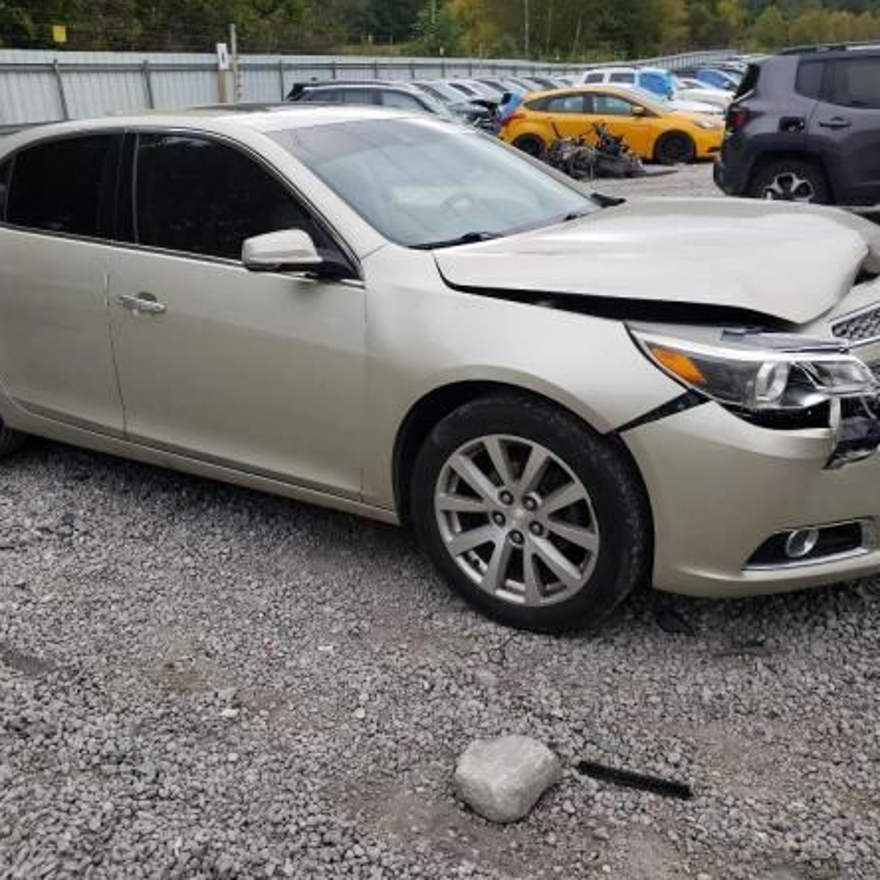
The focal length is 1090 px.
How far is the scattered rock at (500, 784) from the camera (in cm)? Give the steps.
Edge pixels: (452, 776), (561, 776)
True span ~ 26.9 cm
Apparent span = 561 - 452 = 109 px
Distance from the camera = focal length * true span / apparent span = 1090 * 26.9 / 109 = 269.0 cm
